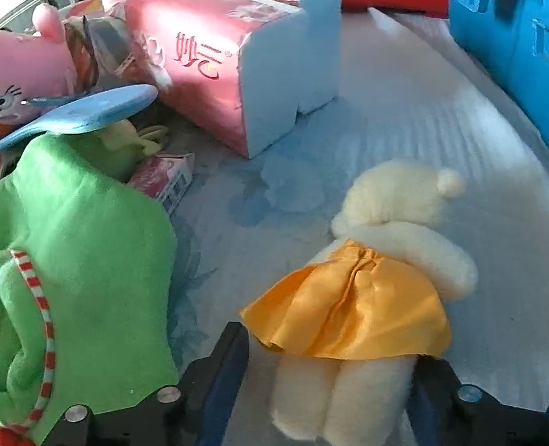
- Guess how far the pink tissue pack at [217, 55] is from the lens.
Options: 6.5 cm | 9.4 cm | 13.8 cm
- 13.8 cm
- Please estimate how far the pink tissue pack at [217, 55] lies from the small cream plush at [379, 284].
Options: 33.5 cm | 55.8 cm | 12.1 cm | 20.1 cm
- 12.1 cm
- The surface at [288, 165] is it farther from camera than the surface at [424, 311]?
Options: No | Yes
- Yes
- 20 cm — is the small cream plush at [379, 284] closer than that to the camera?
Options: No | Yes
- Yes
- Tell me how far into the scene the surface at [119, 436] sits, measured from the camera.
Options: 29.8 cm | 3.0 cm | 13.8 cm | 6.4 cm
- 6.4 cm
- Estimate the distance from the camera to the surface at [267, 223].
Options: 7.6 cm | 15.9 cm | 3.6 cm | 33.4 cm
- 15.9 cm
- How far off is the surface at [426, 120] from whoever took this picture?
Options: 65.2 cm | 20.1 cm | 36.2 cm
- 20.1 cm
